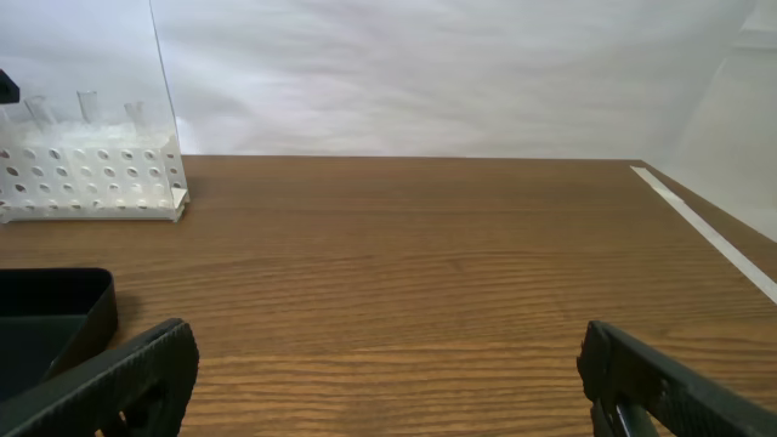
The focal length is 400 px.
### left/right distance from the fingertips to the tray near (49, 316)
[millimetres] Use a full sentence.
The lateral shift required before the jaws line up with the tray near (49, 316) is 278 mm to the left.

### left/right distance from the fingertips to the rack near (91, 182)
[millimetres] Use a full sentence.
The lateral shift required before the jaws line up with the rack near (91, 182) is 326 mm to the left.

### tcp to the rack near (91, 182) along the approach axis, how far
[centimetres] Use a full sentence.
Depth-wise, along the approach, the rack near (91, 182) lies in front of the fingers by 27.4 cm.

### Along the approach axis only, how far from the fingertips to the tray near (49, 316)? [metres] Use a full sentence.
The fingertips would draw even with the tray near (49, 316) after a forward move of 0.132 m.

